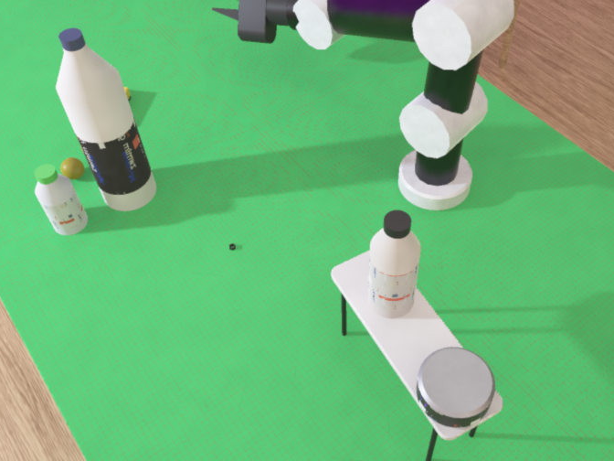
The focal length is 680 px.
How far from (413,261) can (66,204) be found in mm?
585

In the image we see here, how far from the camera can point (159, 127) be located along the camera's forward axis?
1.260 metres

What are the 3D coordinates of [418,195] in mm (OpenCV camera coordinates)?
(179, -57, 1086)

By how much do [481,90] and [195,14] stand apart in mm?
742

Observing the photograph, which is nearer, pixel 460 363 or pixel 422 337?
pixel 460 363

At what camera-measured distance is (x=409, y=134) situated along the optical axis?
40.28 inches

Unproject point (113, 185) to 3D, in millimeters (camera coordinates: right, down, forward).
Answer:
(-304, -71, 1088)

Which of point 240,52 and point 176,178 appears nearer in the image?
point 176,178

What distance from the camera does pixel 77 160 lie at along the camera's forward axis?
116.9 cm

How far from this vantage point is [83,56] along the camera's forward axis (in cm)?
93.5

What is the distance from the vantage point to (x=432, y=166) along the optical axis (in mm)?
1059

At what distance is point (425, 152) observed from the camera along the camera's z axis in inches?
40.25

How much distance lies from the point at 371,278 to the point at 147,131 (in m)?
0.636

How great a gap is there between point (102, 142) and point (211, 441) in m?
0.458

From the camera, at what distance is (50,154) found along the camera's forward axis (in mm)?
1229

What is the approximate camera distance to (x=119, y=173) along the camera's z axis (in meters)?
1.069

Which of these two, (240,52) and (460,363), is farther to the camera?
(240,52)
